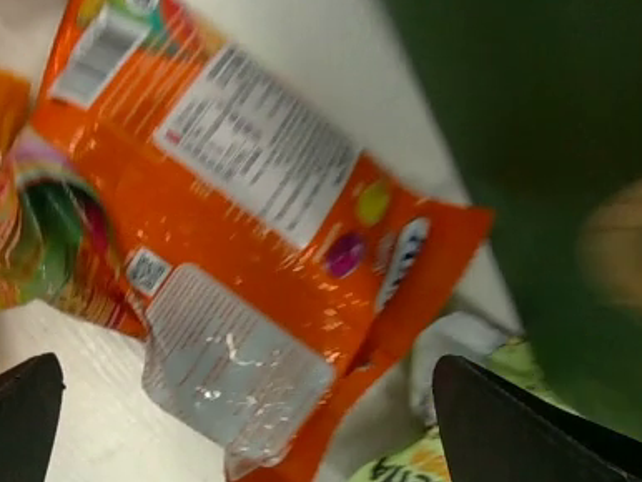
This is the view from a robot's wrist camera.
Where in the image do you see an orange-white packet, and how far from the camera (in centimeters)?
x=256, y=200, 21 centimetres
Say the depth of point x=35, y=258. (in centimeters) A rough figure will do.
19
